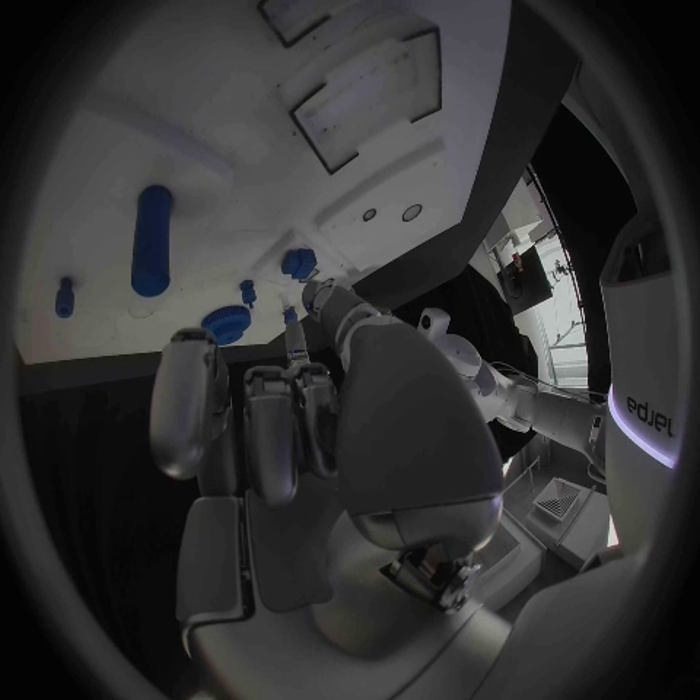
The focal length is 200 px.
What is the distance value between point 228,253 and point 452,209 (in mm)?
242

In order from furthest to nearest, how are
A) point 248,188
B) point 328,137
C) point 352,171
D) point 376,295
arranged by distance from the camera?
point 376,295 → point 352,171 → point 248,188 → point 328,137

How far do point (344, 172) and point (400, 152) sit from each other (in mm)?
42

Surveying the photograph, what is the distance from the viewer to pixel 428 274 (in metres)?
0.428

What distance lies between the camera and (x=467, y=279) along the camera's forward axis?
1.258 meters

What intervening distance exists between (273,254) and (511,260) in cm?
172.9

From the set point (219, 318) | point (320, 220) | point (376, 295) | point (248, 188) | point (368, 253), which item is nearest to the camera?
point (248, 188)

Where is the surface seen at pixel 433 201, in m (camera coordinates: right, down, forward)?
(0.090, -0.120, 0.165)

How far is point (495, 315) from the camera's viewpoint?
119.4cm

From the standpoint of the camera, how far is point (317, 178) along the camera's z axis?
0.356 ft

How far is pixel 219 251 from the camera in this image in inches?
4.81

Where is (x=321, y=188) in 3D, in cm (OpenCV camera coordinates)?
(-1.6, -8.9, 11.8)

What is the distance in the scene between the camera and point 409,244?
239mm

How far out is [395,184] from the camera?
0.127 metres

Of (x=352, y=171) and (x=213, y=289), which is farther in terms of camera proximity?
(x=213, y=289)

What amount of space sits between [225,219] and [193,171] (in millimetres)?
47

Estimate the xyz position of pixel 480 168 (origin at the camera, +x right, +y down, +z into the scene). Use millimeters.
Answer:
(137, -146, 137)

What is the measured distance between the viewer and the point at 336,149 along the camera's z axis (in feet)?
0.246

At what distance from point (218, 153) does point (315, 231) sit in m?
0.096

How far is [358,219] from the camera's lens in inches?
5.96

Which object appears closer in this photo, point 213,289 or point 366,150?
point 366,150

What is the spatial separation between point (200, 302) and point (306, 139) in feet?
0.522

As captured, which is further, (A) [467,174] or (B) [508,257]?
(B) [508,257]
